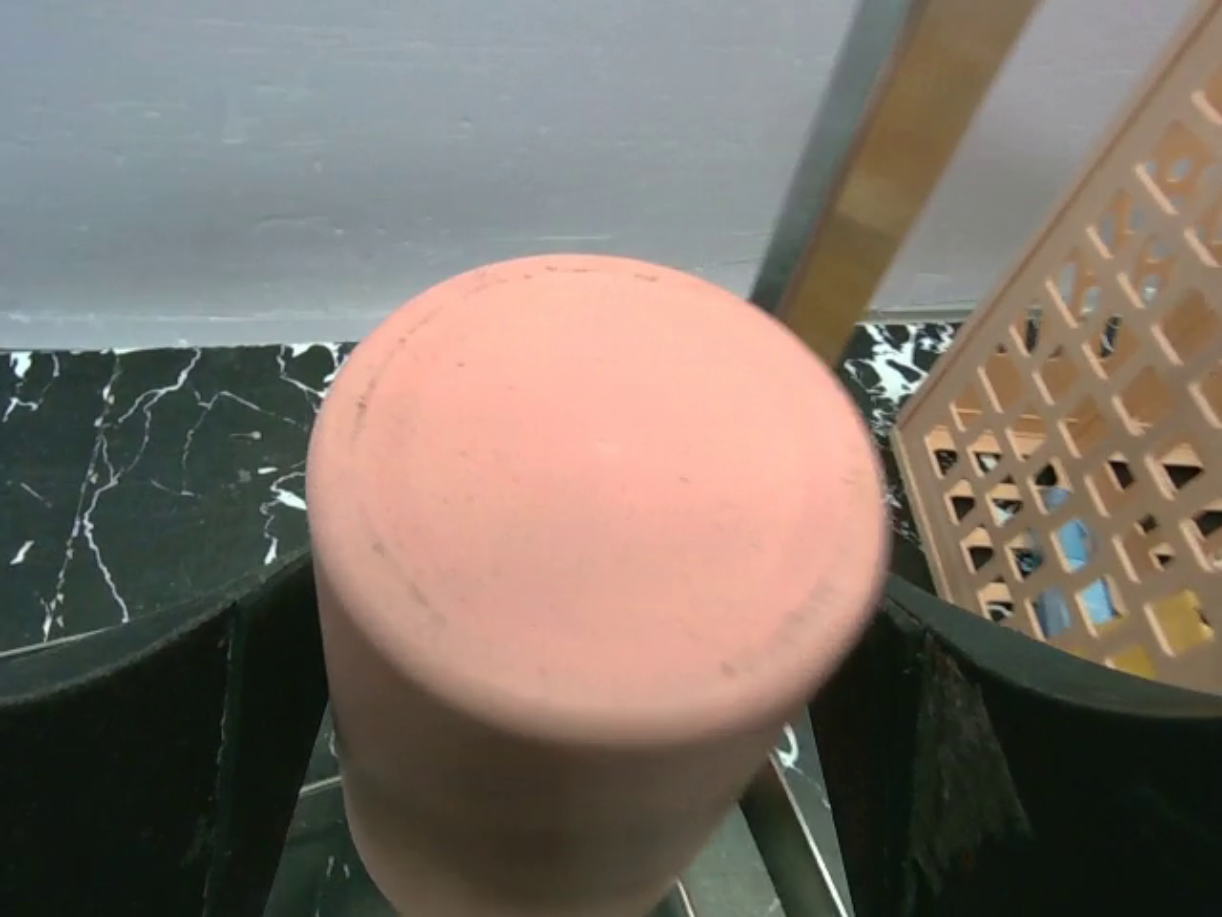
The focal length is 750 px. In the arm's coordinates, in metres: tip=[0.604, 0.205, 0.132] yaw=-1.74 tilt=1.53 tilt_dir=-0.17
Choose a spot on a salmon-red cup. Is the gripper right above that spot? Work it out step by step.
Salmon-red cup: pixel (596, 488)
Spot straight below the gripper: (571, 550)
Offset right in the image ≈ -0.002 m
Offset up in the image ≈ -0.031 m, ignoring height (the point only appears above the landing spot because of the viewpoint)
Image right, in the arm's axes = (cos(yaw), sin(yaw)) = (cos(-1.74), sin(-1.74)) = (-0.168, -0.986)
Image up, in the arm's axes = (-sin(yaw), cos(yaw)) = (0.986, -0.168)
Move = offset right × image right + offset up × image up = -0.002 × (-0.168, -0.986) + (-0.031) × (0.986, -0.168) = (-0.030, 0.007) m
Target = tip + move = (0.604, 0.205) + (-0.030, 0.007) = (0.574, 0.212) m
Length of the move = √((-0.030)² + 0.007²) = 0.031 m
Lined up (within 0.02 m)? 0.031 ≥ 0.02, so no
